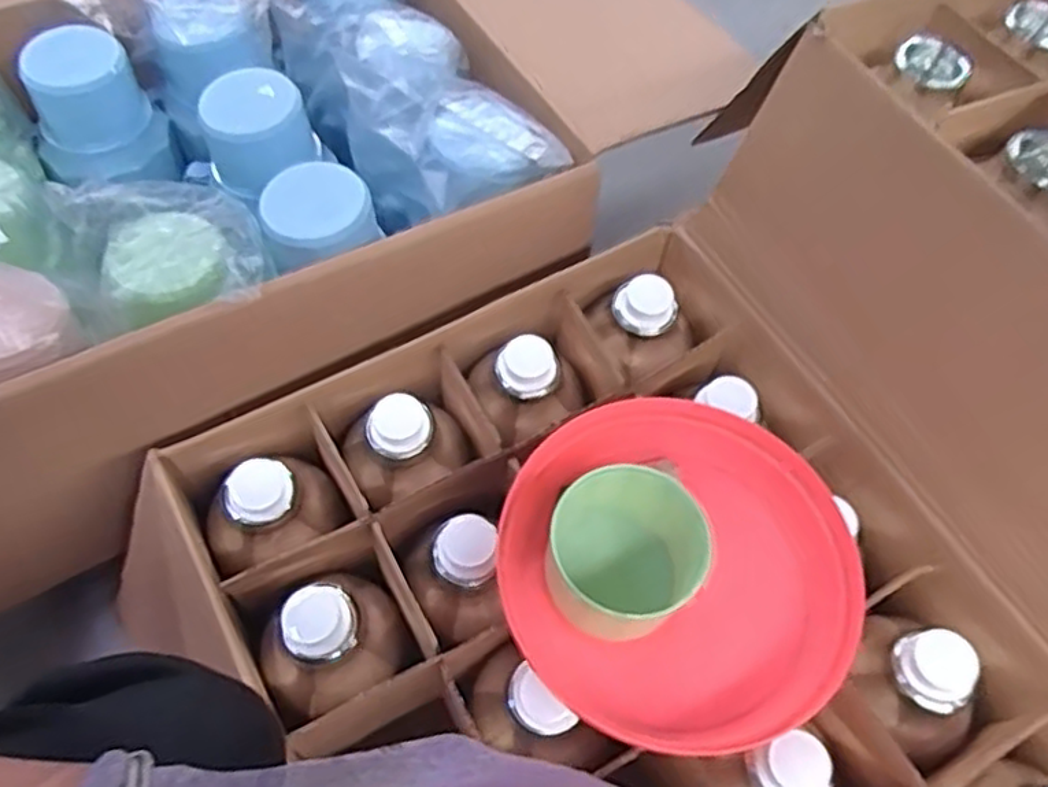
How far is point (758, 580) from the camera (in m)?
0.525
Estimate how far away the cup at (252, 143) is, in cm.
78.4
